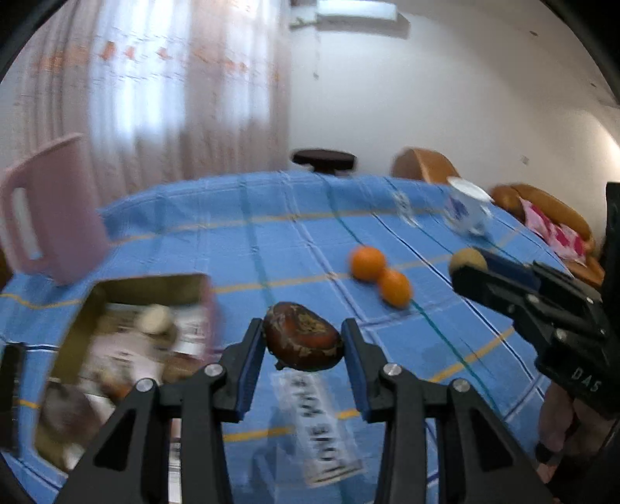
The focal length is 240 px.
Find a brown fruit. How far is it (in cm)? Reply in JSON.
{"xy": [304, 342], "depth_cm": 10.1}
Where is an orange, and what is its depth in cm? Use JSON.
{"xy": [367, 261], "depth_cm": 26.8}
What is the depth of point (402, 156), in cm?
162.9
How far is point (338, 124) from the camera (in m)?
2.17
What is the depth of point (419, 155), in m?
1.28
